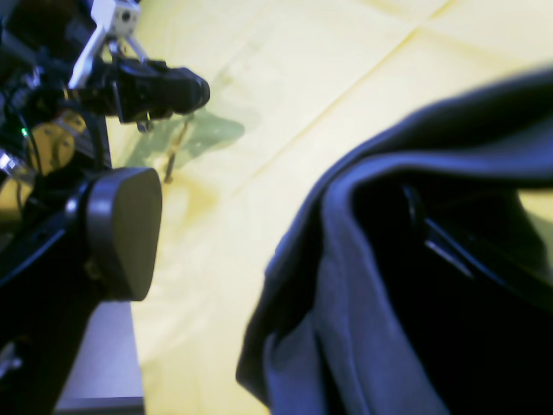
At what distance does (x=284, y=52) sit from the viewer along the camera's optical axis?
1.191ft

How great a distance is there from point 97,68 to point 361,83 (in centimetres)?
24.8

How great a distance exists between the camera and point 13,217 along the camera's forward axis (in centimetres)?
32.0

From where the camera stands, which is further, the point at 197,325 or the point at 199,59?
the point at 199,59

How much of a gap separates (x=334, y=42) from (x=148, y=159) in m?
0.27

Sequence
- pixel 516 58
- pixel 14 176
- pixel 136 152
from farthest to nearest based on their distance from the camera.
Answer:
pixel 136 152
pixel 14 176
pixel 516 58

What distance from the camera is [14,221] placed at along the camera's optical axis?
32.1 cm

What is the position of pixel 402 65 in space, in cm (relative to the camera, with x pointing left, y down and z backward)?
(-10.6, -12.0, -27.6)

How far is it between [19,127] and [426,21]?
0.41 m

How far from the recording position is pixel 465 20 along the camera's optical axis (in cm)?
26.4

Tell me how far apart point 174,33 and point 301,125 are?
0.38m

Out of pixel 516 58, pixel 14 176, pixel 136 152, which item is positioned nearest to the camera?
pixel 516 58

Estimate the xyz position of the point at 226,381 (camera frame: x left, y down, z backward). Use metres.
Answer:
(0.038, 0.130, -0.233)

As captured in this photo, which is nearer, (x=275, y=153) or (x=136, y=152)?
(x=275, y=153)

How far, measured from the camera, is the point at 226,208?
30.6 cm

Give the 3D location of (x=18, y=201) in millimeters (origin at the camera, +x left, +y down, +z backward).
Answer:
(281, -7, -321)

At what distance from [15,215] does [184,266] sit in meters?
0.20

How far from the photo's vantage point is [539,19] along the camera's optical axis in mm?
235

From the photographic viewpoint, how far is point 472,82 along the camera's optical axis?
0.784ft

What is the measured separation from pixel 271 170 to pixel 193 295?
5.32 inches

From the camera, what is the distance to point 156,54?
1.783 ft

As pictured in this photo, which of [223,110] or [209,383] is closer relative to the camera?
[209,383]

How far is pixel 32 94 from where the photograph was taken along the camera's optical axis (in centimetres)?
32.4
